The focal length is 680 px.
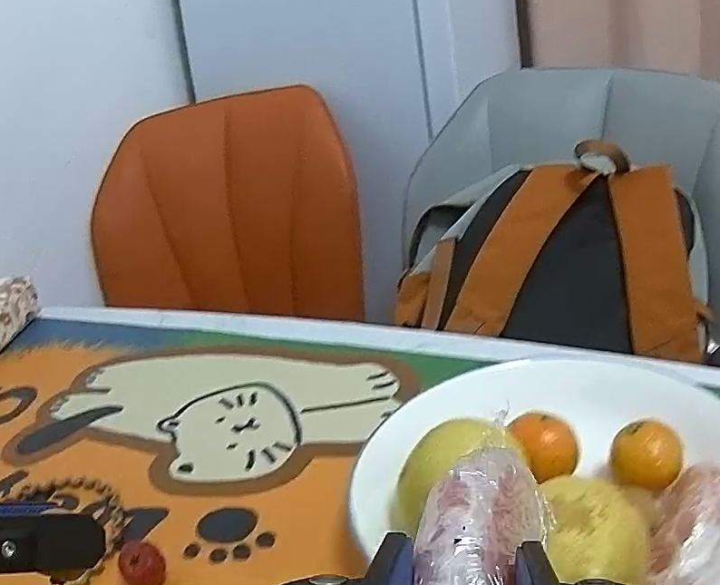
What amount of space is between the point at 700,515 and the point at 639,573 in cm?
5.7

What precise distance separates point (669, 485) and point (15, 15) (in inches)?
44.16

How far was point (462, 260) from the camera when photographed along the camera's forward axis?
75.3 centimetres

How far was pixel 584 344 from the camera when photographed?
0.65 m

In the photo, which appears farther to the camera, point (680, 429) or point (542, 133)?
point (542, 133)

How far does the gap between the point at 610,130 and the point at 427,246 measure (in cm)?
27.9

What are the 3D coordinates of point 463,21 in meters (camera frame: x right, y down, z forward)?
(0.160, -0.465, 1.079)

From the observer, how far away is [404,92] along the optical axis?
1097 mm

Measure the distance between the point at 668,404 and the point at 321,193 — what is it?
814mm

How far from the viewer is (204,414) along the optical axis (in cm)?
48.4

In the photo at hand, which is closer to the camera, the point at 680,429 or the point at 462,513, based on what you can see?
the point at 462,513

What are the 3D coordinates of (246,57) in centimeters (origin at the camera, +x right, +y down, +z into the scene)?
(-22.0, -43.7, 119.7)

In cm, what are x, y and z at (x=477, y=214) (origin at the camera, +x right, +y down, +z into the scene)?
(13.9, -9.5, 80.5)

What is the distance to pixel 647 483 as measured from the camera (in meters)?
0.30

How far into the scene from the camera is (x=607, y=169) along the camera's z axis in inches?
29.00

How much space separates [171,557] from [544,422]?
8.59 inches

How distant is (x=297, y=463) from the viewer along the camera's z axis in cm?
41.0

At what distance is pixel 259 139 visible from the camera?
114.3 cm

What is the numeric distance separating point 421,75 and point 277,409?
2.497 ft

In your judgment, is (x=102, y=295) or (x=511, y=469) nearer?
(x=511, y=469)

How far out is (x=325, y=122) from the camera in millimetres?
1096

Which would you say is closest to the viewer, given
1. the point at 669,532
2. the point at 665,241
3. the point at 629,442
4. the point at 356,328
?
the point at 669,532

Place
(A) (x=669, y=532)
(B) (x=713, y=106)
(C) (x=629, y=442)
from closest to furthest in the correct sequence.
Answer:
(A) (x=669, y=532) < (C) (x=629, y=442) < (B) (x=713, y=106)
